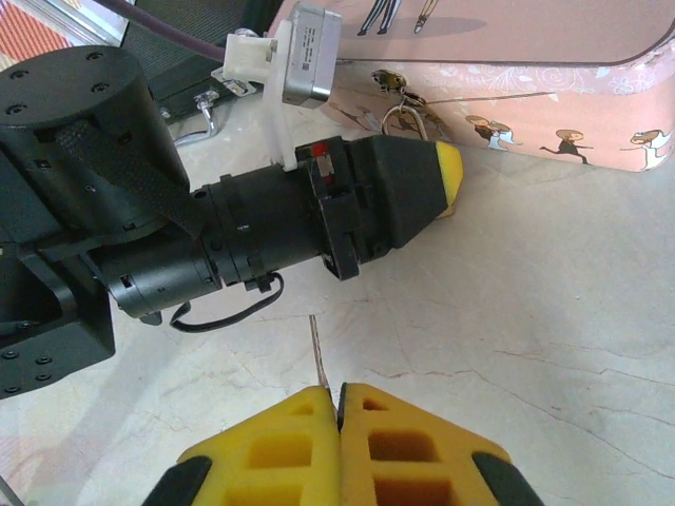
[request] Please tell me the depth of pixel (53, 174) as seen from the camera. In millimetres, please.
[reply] Estimated at 143 mm.
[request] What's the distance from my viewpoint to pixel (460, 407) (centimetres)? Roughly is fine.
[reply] Pixel (460, 407) sits about 22 cm away.
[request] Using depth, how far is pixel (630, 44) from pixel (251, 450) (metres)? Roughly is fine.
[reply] It's about 0.17 m.
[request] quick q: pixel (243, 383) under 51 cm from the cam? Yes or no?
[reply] Yes.
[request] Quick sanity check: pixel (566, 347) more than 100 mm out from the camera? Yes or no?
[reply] Yes.
